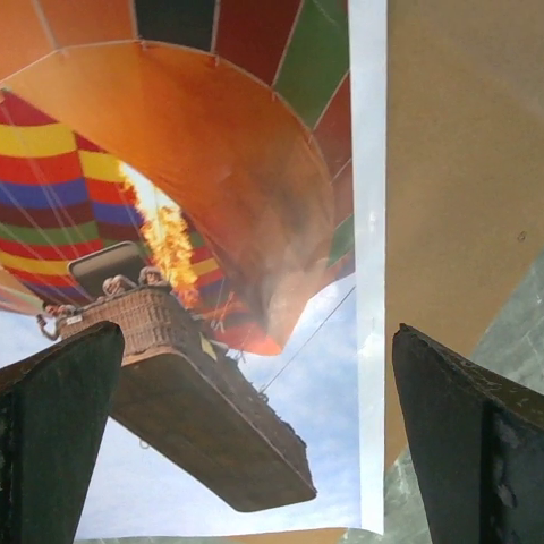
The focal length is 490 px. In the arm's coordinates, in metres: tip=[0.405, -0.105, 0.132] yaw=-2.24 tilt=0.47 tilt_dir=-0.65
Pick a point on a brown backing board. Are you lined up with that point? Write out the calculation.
Brown backing board: at (524, 76)
Where the gripper would land: (265, 218)
Error right in the picture ≈ 0.120 m
Error up in the picture ≈ 0.071 m
Picture right, in the arm's axes = (cos(yaw), sin(yaw)) = (cos(-2.24), sin(-2.24)) = (-0.620, -0.784)
Picture up, in the arm's axes = (-sin(yaw), cos(yaw)) = (0.784, -0.620)
Move = error right × picture right + error up × picture up = 0.120 × (-0.620, -0.784) + 0.071 × (0.784, -0.620) = (-0.019, -0.138) m
Target = tip + move = (0.405, -0.105) + (-0.019, -0.138) = (0.386, -0.243) m
Length of the move = √((-0.019)² + (-0.138)²) = 0.139 m
Lined up (within 0.02 m)? 0.139 ≥ 0.02, so no
